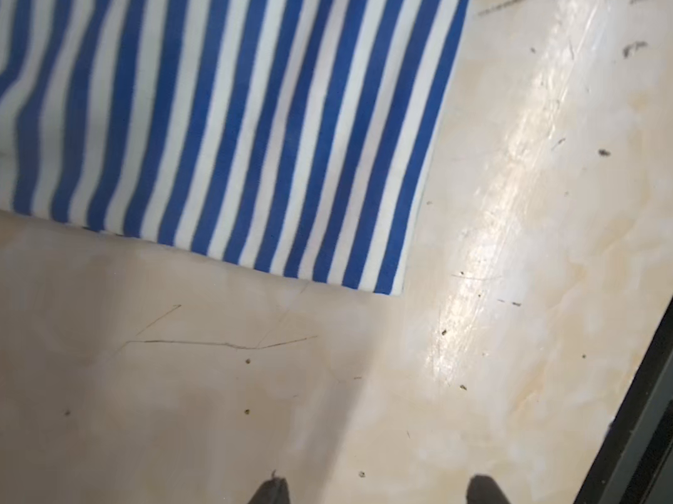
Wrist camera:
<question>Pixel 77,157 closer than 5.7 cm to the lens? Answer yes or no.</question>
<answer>no</answer>
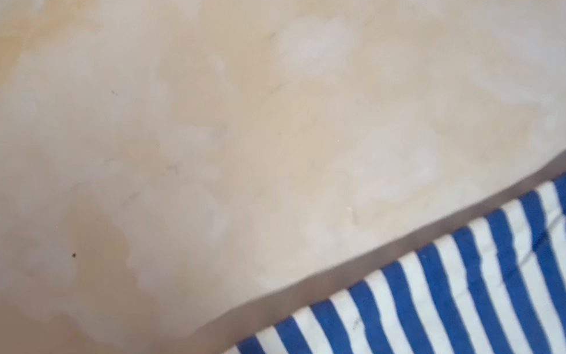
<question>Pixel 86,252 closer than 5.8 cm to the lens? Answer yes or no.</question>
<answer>no</answer>
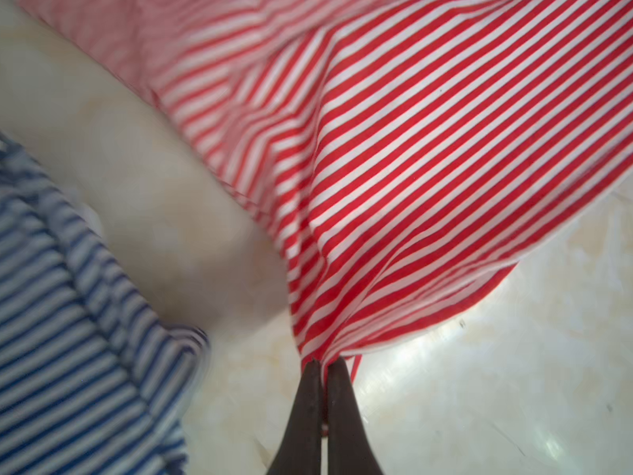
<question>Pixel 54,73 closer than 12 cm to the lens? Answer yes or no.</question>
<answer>no</answer>
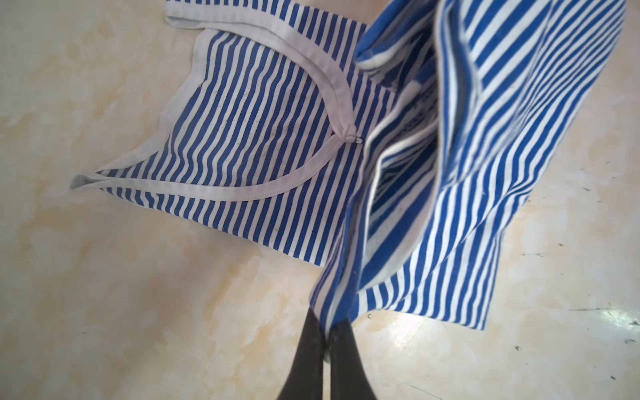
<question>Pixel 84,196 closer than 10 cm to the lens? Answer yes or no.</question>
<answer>no</answer>
